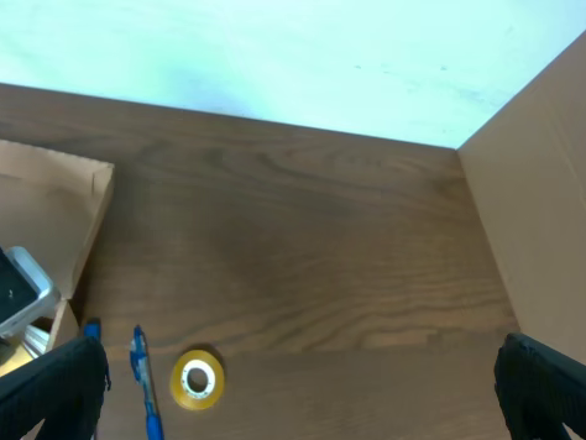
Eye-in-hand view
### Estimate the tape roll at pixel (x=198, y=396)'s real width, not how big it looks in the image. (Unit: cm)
5

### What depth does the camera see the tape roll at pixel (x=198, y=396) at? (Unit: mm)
404

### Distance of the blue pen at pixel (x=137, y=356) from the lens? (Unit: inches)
16

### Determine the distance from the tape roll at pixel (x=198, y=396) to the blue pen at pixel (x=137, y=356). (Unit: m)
0.07

